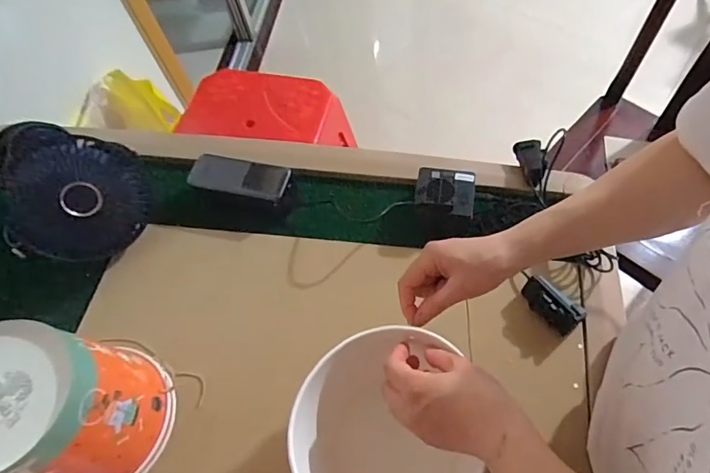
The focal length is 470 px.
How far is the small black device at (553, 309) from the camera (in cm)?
55.9
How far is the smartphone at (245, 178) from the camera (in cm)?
62.2
